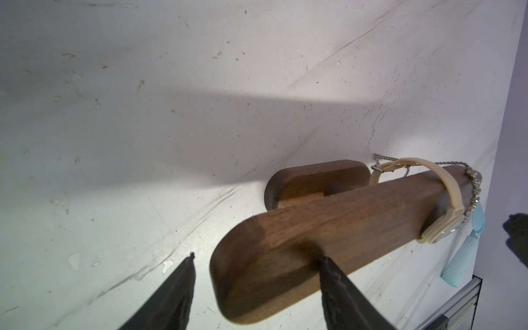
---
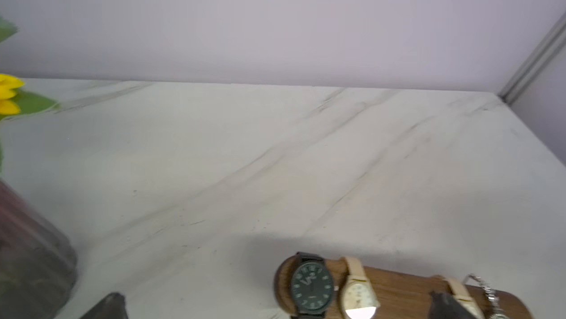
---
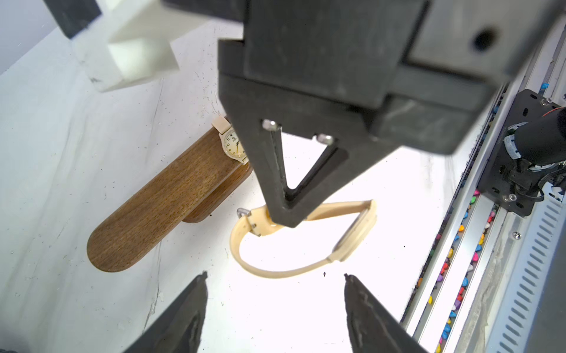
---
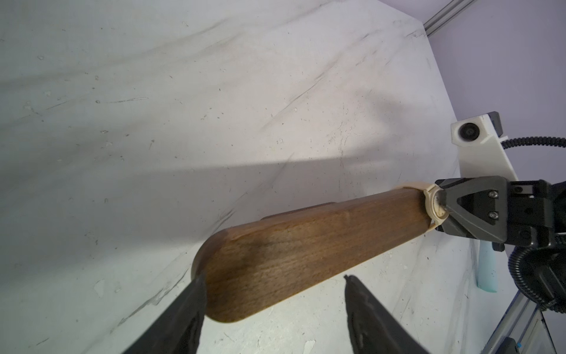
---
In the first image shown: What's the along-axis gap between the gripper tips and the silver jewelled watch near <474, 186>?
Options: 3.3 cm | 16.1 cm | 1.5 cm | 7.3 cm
7.3 cm
